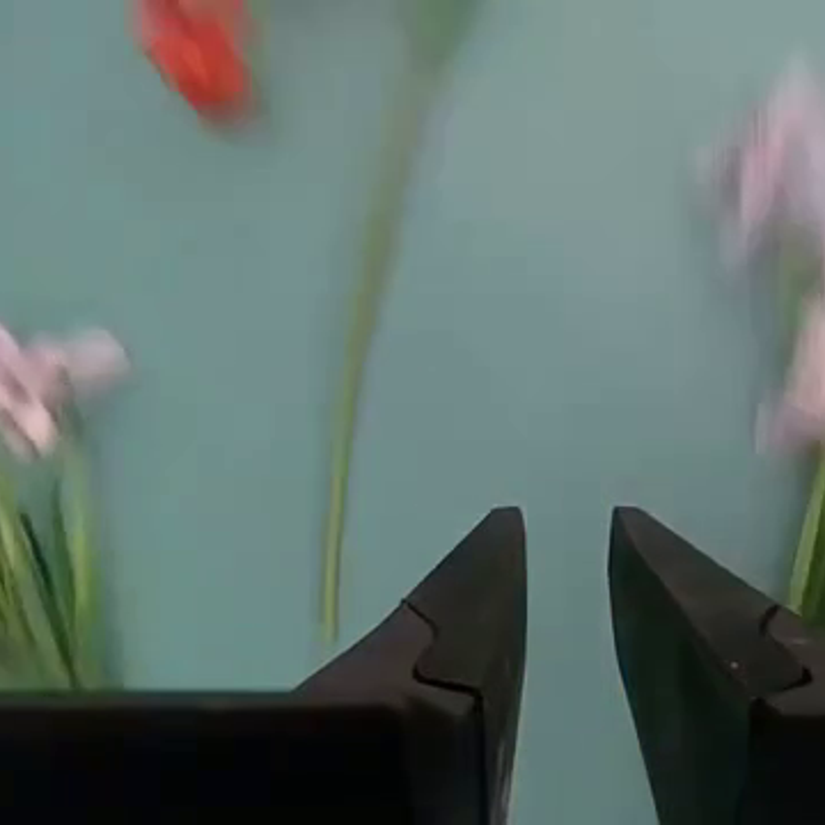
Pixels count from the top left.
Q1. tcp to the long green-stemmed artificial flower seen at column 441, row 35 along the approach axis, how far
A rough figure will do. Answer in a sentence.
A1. Depth-wise, along the approach, the long green-stemmed artificial flower seen at column 441, row 35 lies in front of the fingers by 16 cm.

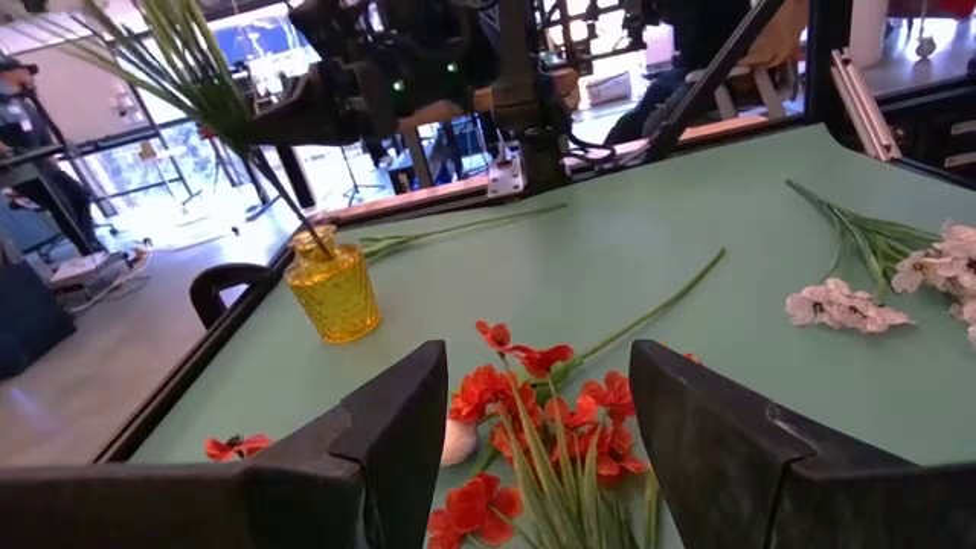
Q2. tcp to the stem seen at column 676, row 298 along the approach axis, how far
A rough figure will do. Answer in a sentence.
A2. Depth-wise, along the approach, the stem seen at column 676, row 298 lies in front of the fingers by 27 cm.

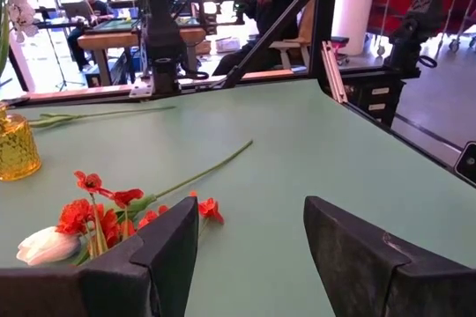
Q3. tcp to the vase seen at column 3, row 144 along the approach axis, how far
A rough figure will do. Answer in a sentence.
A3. Depth-wise, along the approach, the vase seen at column 3, row 144 lies in front of the fingers by 26 cm.

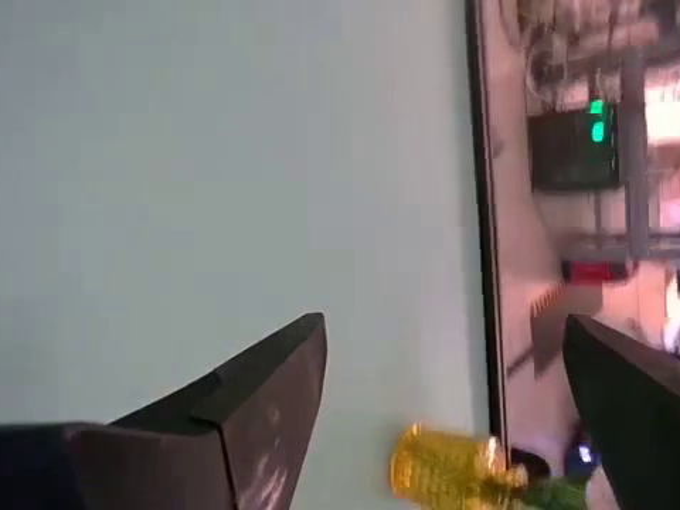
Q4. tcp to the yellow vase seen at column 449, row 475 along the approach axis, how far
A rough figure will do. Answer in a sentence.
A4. Depth-wise, along the approach, the yellow vase seen at column 449, row 475 lies in front of the fingers by 18 cm.

